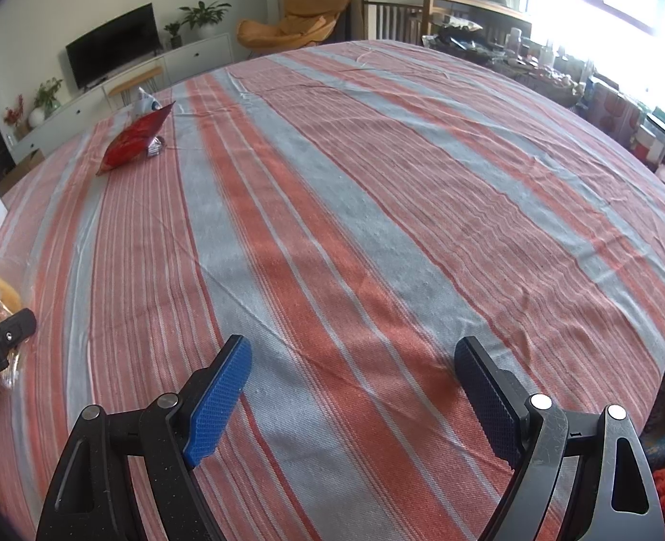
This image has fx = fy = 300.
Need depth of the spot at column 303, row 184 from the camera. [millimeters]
189 mm
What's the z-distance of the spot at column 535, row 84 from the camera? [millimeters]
436 mm
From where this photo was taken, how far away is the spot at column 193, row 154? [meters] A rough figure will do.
0.23 m
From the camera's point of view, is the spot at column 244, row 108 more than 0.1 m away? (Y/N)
Y
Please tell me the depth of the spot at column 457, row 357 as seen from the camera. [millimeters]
109 mm
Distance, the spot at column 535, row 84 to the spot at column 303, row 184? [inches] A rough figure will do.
25 in
